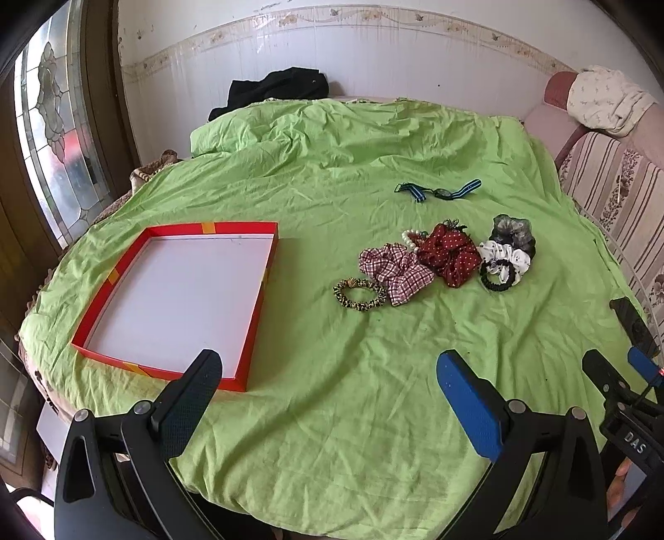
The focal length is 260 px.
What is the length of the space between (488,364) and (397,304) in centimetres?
13.3

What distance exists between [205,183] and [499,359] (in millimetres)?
678

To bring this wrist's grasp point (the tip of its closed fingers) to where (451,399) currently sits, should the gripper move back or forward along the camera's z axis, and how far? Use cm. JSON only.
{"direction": "back", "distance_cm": 4.5}

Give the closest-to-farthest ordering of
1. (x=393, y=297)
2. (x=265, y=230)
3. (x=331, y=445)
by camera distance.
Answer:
(x=331, y=445) → (x=393, y=297) → (x=265, y=230)

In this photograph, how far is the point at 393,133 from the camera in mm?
567

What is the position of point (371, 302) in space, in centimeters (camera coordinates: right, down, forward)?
(4.9, 2.9, 30.0)

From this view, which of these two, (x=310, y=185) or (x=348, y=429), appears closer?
(x=348, y=429)

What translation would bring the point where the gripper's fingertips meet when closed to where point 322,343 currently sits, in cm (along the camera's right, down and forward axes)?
(-0.7, 3.5, 13.4)

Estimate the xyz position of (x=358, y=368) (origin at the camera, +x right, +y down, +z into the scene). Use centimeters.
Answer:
(2.8, 9.0, 24.2)

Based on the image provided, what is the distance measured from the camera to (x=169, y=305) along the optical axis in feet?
0.948

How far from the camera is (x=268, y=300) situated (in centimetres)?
31.1

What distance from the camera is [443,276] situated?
1.097 ft

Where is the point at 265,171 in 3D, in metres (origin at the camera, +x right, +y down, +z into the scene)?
(-0.164, -0.271, 0.597)

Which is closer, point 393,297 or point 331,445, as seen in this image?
point 331,445

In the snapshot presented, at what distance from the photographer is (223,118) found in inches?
24.42

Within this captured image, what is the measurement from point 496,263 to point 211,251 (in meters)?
0.444

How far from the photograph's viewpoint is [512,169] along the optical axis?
19.12 inches

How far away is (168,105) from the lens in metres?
0.794

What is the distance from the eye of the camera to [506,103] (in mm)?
641

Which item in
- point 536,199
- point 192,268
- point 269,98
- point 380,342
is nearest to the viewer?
point 380,342

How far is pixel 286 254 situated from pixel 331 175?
30.6cm

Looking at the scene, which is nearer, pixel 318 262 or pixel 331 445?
pixel 331 445

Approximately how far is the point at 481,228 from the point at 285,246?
374 mm

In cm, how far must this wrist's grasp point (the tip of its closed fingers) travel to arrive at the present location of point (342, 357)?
12.8

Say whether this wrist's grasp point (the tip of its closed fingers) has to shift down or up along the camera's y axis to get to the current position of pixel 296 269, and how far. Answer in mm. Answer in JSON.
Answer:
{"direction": "up", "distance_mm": 46}

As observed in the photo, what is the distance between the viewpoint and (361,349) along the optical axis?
0.260 meters

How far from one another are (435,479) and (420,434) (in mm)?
48
